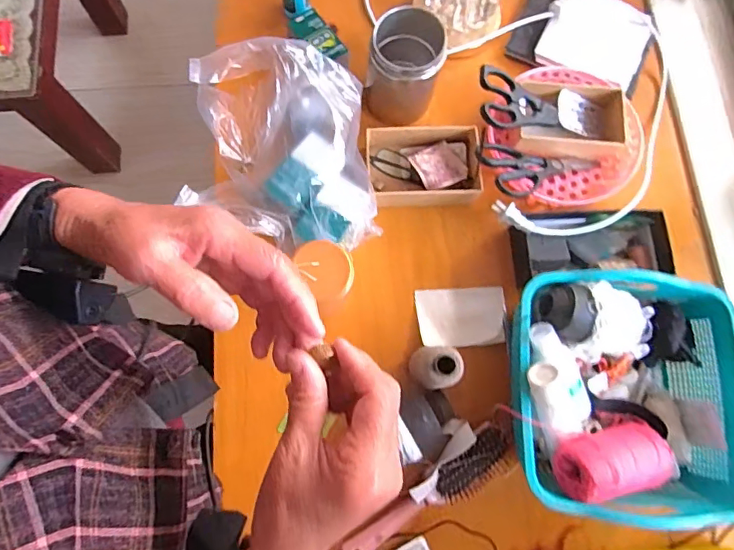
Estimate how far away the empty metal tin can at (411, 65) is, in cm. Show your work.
Endpoints: (412, 5), (400, 126)
True size ≈ 15.5 cm
Apparent size = √((412 - 400)² + (126 - 5)²) = 122 px
Focal length ≈ 500 px
Depth = focal length × true size / apparent size = 500 × 15.5 / 122 = 63.5 cm
